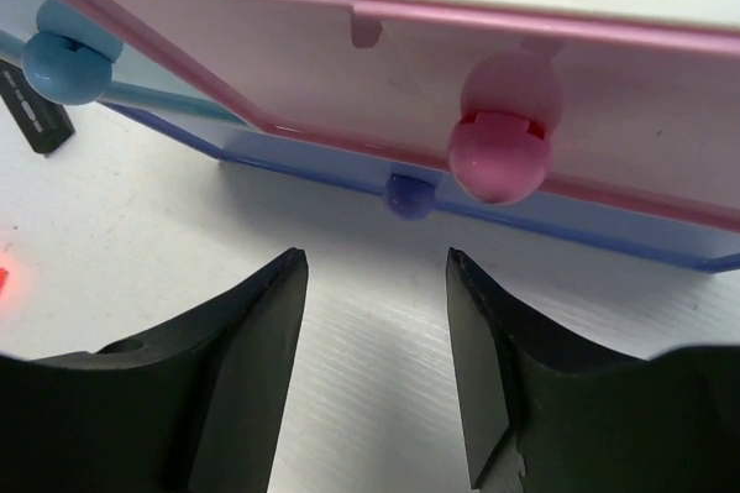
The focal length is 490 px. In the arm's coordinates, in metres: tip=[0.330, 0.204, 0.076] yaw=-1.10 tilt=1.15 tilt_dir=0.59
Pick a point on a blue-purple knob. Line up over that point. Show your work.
Blue-purple knob: pixel (409, 195)
Where the gripper would land: (416, 282)
Gap right in the image ≈ 0.006 m
Gap up in the image ≈ 0.026 m
Image right, in the arm's axes = (cos(yaw), sin(yaw)) = (cos(-1.10), sin(-1.10)) = (0.454, -0.891)
Image up, in the arm's axes = (-sin(yaw), cos(yaw)) = (0.891, 0.454)
Move = gap right × image right + gap up × image up = 0.006 × (0.454, -0.891) + 0.026 × (0.891, 0.454) = (0.026, 0.006) m
New position = tip + move = (0.330, 0.204) + (0.026, 0.006) = (0.356, 0.210) m
Length of the move = √(0.026² + 0.006²) = 0.027 m
Lined up to begin with (within 0.02 m)? 0.027 ≥ 0.02, so no
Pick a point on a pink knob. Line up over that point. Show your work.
Pink knob: pixel (500, 146)
Where the gripper would land: (416, 282)
Gap right in the image ≈ 0.041 m
Gap up in the image ≈ 0.010 m
Image right, in the arm's axes = (cos(yaw), sin(yaw)) = (cos(-1.10), sin(-1.10)) = (0.454, -0.891)
Image up, in the arm's axes = (-sin(yaw), cos(yaw)) = (0.891, 0.454)
Move = gap right × image right + gap up × image up = 0.041 × (0.454, -0.891) + 0.010 × (0.891, 0.454) = (0.028, -0.032) m
New position = tip + move = (0.330, 0.204) + (0.028, -0.032) = (0.358, 0.172) m
Length of the move = √(0.028² + (-0.032)²) = 0.043 m
Lined up to begin with (within 0.02 m)? 0.043 ≥ 0.02, so no
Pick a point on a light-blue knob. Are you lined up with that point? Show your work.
Light-blue knob: pixel (72, 59)
Where the gripper would land: (416, 282)
Gap right in the image ≈ -0.060 m
Gap up in the image ≈ 0.043 m
Image right, in the arm's axes = (cos(yaw), sin(yaw)) = (cos(-1.10), sin(-1.10)) = (0.454, -0.891)
Image up, in the arm's axes = (-sin(yaw), cos(yaw)) = (0.891, 0.454)
Move = gap right × image right + gap up × image up = -0.060 × (0.454, -0.891) + 0.043 × (0.891, 0.454) = (0.011, 0.073) m
New position = tip + move = (0.330, 0.204) + (0.011, 0.073) = (0.341, 0.277) m
Length of the move = √(0.011² + 0.073²) = 0.074 m
Lined up (within 0.02 m)? 0.074 ≥ 0.02, so no
